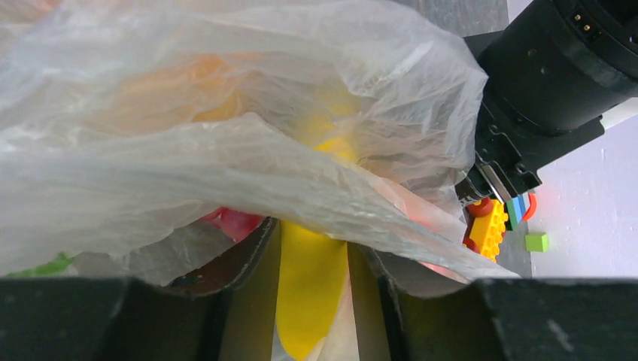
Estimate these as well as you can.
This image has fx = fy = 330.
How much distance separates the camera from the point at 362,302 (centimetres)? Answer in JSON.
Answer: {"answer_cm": 10.3}
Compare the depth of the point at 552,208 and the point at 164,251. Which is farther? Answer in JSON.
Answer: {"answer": "point at 552,208"}
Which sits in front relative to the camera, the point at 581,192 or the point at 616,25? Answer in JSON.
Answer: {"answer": "point at 616,25"}
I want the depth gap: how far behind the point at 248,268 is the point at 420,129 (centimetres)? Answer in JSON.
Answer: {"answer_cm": 6.9}
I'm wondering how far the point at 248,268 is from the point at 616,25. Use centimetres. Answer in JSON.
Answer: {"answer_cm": 14.1}
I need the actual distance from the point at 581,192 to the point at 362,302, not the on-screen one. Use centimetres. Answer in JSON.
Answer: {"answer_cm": 53.2}
